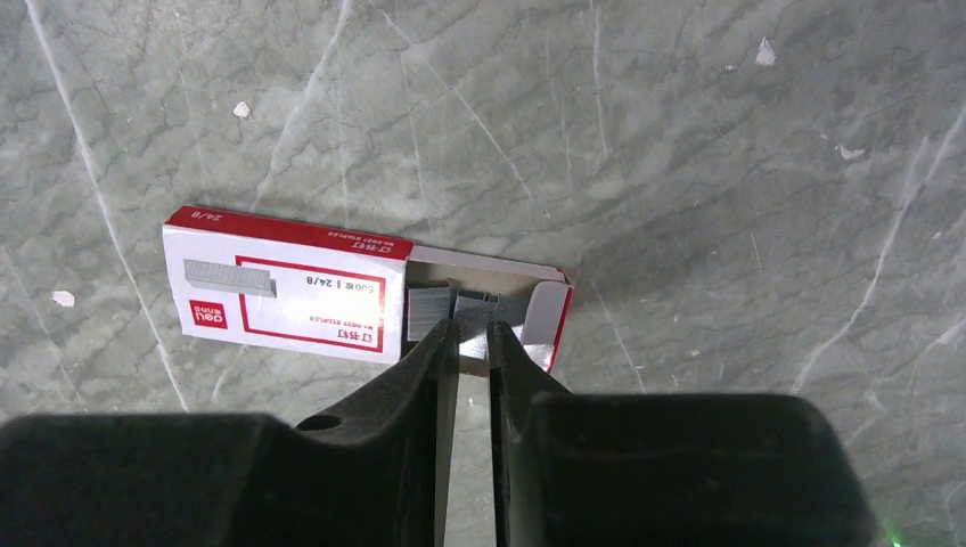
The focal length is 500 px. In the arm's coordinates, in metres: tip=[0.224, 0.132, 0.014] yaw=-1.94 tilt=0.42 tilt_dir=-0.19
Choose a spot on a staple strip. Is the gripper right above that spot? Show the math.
Staple strip: at (475, 313)
Where the gripper would land: (473, 328)
Offset right in the image ≈ 0.000 m
Offset up in the image ≈ 0.004 m
Image right, in the arm's axes = (cos(yaw), sin(yaw)) = (cos(-1.94), sin(-1.94)) = (-0.361, -0.933)
Image up, in the arm's axes = (-sin(yaw), cos(yaw)) = (0.933, -0.361)
Move = offset right × image right + offset up × image up = 0.000 × (-0.361, -0.933) + 0.004 × (0.933, -0.361) = (0.004, -0.001) m
New position = tip + move = (0.224, 0.132) + (0.004, -0.001) = (0.228, 0.131) m
Length of the move = √(0.004² + (-0.001)²) = 0.004 m
Lined up (within 0.02 m)? 0.004 < 0.02, so yes
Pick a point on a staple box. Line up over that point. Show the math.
Staple box: at (285, 299)
Where the gripper would land: (473, 328)
Offset right in the image ≈ -0.054 m
Offset up in the image ≈ 0.012 m
Image right, in the arm's axes = (cos(yaw), sin(yaw)) = (cos(-1.94), sin(-1.94)) = (-0.361, -0.933)
Image up, in the arm's axes = (-sin(yaw), cos(yaw)) = (0.933, -0.361)
Move = offset right × image right + offset up × image up = -0.054 × (-0.361, -0.933) + 0.012 × (0.933, -0.361) = (0.031, 0.046) m
New position = tip + move = (0.224, 0.132) + (0.031, 0.046) = (0.255, 0.178) m
Length of the move = √(0.031² + 0.046²) = 0.055 m
Already lined up (within 0.02 m)? 0.055 ≥ 0.02, so no
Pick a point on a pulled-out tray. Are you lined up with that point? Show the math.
Pulled-out tray: at (545, 299)
Where the gripper would land: (473, 328)
Offset right in the image ≈ 0.021 m
Offset up in the image ≈ 0.011 m
Image right, in the arm's axes = (cos(yaw), sin(yaw)) = (cos(-1.94), sin(-1.94)) = (-0.361, -0.933)
Image up, in the arm's axes = (-sin(yaw), cos(yaw)) = (0.933, -0.361)
Move = offset right × image right + offset up × image up = 0.021 × (-0.361, -0.933) + 0.011 × (0.933, -0.361) = (0.003, -0.024) m
New position = tip + move = (0.224, 0.132) + (0.003, -0.024) = (0.227, 0.108) m
Length of the move = √(0.003² + (-0.024)²) = 0.024 m
Lined up (within 0.02 m)? 0.024 ≥ 0.02, so no
